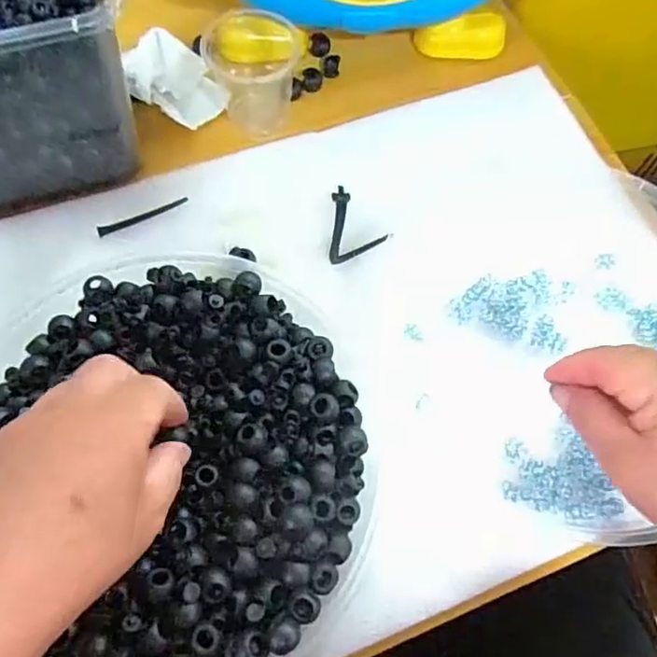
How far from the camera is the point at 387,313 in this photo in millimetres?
368

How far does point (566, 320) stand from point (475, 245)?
7.7 centimetres

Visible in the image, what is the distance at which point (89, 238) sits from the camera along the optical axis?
39.2 centimetres

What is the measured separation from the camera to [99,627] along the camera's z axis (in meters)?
0.262

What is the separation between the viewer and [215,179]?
415 millimetres

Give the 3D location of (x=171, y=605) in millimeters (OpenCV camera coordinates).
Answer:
(-72, 127, 268)

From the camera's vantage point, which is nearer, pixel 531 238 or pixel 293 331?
pixel 293 331

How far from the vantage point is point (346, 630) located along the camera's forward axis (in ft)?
1.006

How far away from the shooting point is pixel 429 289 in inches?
14.89

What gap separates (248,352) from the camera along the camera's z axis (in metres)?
0.319

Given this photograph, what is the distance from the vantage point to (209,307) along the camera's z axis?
0.327 meters

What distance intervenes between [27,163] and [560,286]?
0.370 meters

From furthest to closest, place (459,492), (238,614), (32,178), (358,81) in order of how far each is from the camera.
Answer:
(358,81)
(32,178)
(459,492)
(238,614)

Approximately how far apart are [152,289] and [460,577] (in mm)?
235

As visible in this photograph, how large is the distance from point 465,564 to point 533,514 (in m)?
0.047

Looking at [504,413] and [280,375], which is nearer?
[280,375]

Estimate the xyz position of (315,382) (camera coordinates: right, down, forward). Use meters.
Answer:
(-0.007, 0.029, 0.318)

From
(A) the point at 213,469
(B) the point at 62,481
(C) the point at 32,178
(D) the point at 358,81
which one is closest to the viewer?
(B) the point at 62,481

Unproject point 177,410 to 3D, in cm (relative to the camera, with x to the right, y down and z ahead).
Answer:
(-7.3, 4.0, 28.2)

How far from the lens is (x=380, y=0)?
1.478ft

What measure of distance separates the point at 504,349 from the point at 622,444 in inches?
4.46

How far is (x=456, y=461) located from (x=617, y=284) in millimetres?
170

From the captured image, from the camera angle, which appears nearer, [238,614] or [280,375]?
[238,614]
